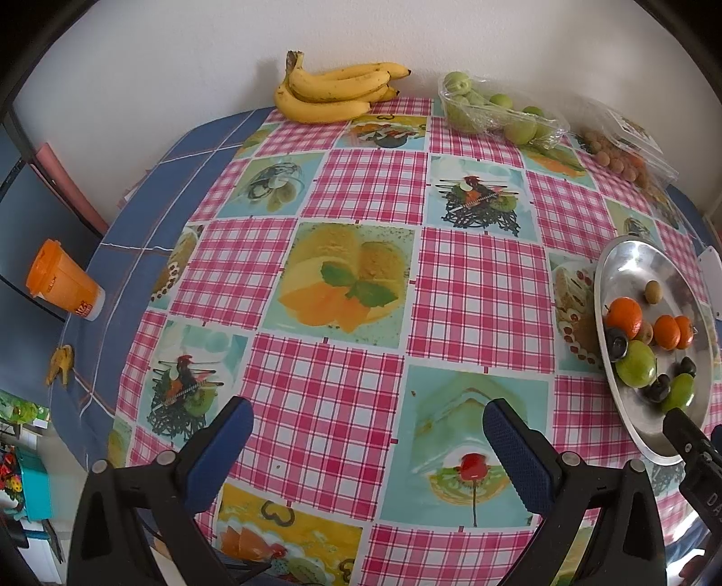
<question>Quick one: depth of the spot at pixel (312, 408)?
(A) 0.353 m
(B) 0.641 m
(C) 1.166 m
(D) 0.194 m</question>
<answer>(D)</answer>
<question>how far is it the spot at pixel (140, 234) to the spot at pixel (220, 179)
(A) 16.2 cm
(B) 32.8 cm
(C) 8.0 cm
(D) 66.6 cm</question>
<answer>(A)</answer>
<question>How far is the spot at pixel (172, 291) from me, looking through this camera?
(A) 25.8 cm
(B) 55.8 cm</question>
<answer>(A)</answer>
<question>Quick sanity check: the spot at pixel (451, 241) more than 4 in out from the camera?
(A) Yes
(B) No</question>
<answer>(A)</answer>
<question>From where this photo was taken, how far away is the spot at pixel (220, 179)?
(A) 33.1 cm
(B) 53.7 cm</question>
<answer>(A)</answer>
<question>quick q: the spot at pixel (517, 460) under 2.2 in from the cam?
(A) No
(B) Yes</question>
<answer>(A)</answer>
